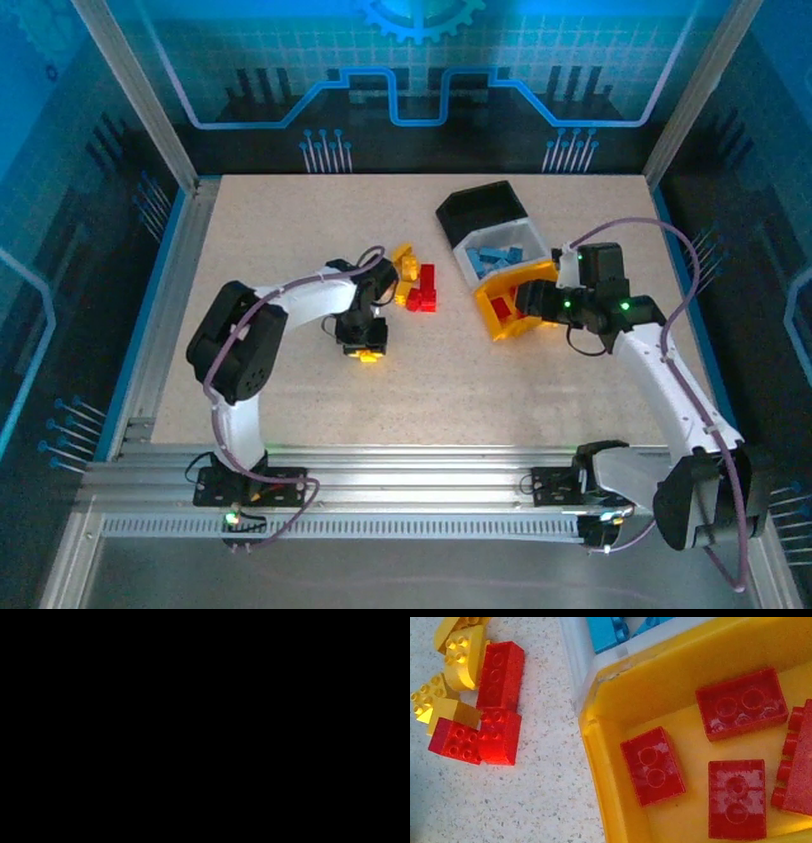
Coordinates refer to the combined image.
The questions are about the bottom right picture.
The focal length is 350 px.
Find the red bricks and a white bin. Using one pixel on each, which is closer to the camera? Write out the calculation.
Red bricks: pixel (737, 799), depth ~ 20.8 cm
White bin: pixel (568, 626), depth ~ 26.6 cm
Comparison: 20.8 < 26.6
Closer: red bricks
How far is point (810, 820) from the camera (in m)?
0.205
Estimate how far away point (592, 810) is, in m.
0.277
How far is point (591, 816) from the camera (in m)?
0.277
